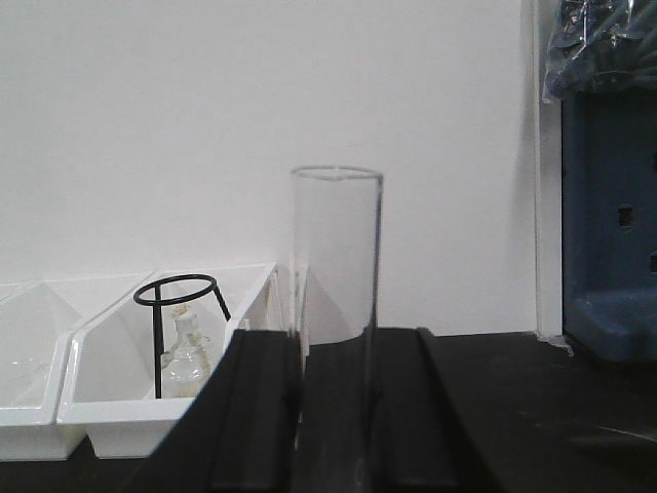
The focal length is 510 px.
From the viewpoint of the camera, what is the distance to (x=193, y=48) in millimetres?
585

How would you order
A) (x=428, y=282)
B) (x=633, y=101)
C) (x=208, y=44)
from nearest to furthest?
(x=633, y=101) → (x=208, y=44) → (x=428, y=282)

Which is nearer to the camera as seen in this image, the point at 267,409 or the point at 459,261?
the point at 267,409

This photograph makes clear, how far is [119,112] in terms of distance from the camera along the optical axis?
60.9 centimetres

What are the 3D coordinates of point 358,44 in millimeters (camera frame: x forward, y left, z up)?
(570, -34, 207)

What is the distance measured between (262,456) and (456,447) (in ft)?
0.096

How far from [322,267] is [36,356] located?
2.104ft

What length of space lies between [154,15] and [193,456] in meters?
0.603

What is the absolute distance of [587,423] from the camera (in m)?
0.446

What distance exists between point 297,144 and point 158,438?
1.118 ft

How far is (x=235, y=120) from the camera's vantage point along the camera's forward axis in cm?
60.0

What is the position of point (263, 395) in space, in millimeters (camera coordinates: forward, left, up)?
(88, 11, -29)

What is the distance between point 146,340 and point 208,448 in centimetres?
55.7

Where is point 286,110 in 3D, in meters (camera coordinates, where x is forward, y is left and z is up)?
(0.593, 0.048, 0.140)

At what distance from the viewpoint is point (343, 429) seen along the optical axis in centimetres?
9.8

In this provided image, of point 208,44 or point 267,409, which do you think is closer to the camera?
point 267,409

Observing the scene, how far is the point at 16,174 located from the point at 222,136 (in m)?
0.266

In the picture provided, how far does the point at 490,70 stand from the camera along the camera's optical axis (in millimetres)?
566

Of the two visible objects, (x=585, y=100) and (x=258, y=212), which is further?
(x=258, y=212)

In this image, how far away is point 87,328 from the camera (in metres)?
0.485

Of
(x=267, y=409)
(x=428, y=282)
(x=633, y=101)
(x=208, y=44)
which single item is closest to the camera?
(x=267, y=409)

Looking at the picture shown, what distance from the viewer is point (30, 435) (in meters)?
0.463

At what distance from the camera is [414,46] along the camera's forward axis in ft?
1.859
